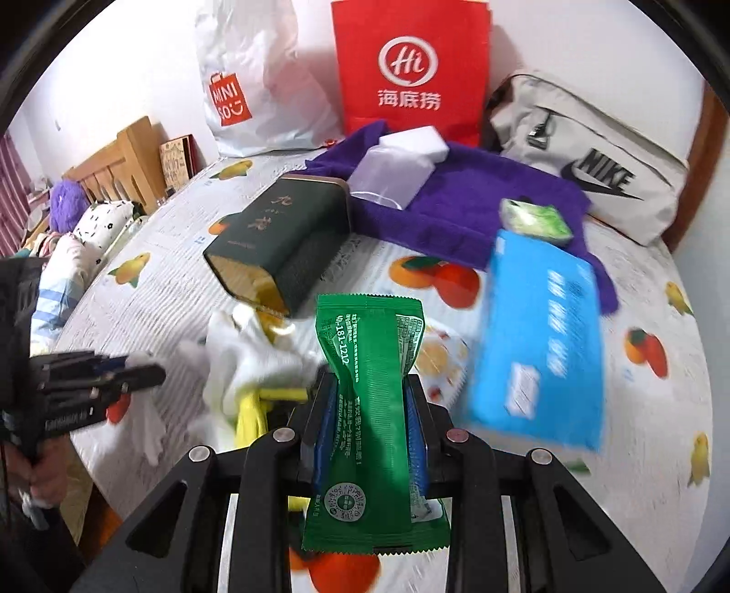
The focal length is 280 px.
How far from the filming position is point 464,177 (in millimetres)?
341

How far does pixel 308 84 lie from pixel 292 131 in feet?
0.29

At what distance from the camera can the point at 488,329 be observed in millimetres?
154

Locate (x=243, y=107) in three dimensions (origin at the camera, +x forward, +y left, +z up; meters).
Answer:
(0.321, 0.199, 0.316)

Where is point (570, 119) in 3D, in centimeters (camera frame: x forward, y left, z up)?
(24.2, -27.1, 25.9)

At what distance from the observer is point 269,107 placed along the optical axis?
1.072ft

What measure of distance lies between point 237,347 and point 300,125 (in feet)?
1.28

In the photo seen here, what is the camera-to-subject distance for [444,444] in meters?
0.07

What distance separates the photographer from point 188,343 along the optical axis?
21.1 centimetres

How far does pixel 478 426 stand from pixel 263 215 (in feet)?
0.69

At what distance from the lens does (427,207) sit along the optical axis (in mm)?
294

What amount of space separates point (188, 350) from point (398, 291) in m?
0.19

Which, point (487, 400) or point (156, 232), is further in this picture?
point (156, 232)

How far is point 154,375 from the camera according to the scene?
16.1cm

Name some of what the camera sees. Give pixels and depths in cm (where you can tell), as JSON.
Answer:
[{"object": "clear plastic box", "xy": [388, 178]}, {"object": "Miniso bag", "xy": [246, 91], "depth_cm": 29.6}, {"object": "dark green tin", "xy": [283, 237], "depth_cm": 19.0}, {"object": "green snack packet", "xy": [369, 329], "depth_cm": 11.8}, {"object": "small green pack", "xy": [536, 219], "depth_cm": 24.9}, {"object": "purple towel", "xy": [479, 205], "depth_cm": 30.2}]

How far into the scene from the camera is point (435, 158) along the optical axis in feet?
1.07

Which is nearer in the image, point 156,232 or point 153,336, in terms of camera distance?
point 153,336

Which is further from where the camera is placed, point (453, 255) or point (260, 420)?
point (453, 255)
